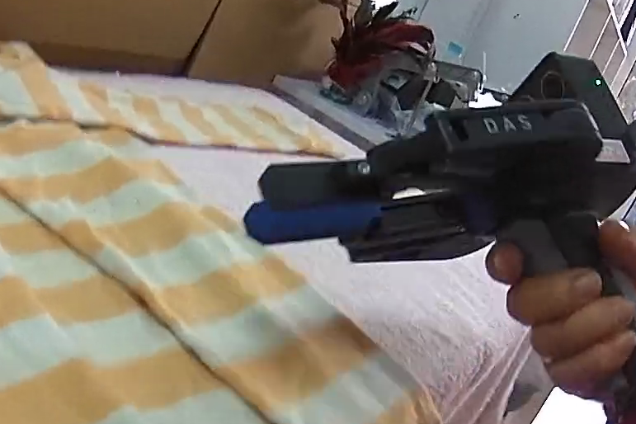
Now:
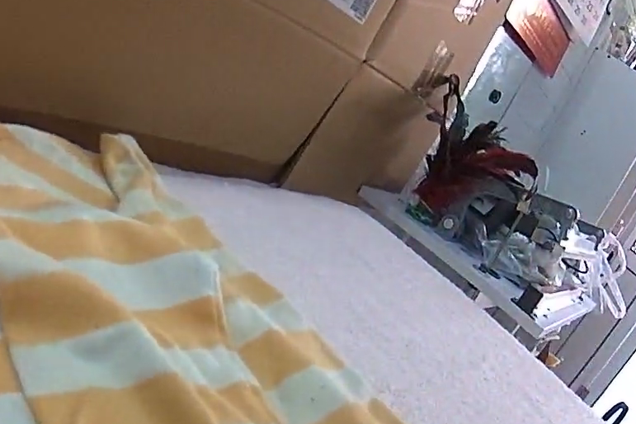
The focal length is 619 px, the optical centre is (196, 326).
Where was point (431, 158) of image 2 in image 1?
[336, 42]
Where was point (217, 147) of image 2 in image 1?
[114, 47]
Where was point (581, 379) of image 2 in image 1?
hidden
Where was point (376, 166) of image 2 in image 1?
[287, 56]
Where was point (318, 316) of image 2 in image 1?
[177, 158]
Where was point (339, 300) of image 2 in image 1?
[208, 150]
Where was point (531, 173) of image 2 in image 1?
[429, 41]
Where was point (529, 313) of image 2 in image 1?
hidden
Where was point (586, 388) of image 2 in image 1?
hidden
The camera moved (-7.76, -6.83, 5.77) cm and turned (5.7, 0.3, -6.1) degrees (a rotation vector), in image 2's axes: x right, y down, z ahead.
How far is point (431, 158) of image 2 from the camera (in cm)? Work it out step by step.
Match in image 1: (336, 42)
Lens distortion: too large to triangulate
Depth ≈ 72.6 cm
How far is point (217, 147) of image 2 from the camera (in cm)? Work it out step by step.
Match in image 1: (114, 47)
Lens distortion: too large to triangulate
Depth ≈ 54.5 cm
